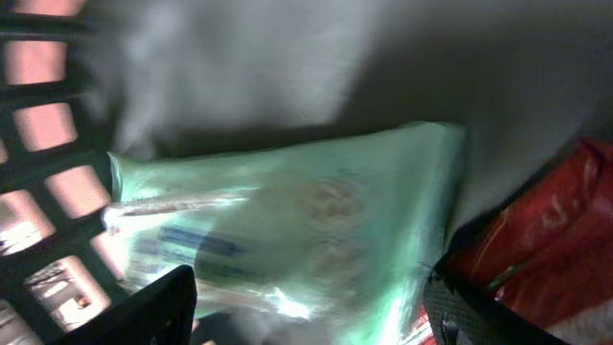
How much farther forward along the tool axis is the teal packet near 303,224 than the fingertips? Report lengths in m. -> 0.014
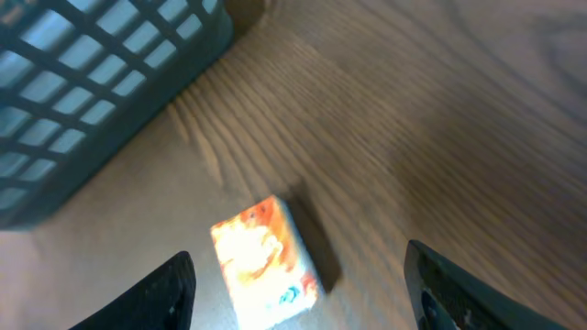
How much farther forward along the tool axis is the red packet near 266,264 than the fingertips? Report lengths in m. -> 0.077
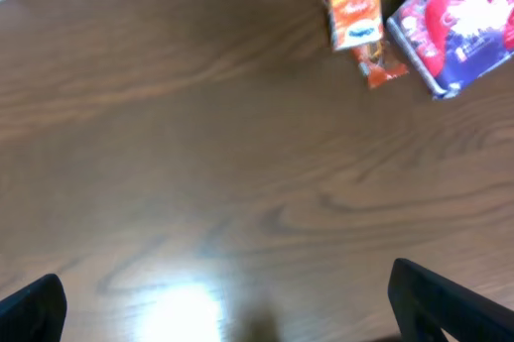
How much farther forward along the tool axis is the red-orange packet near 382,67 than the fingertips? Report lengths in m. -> 0.369
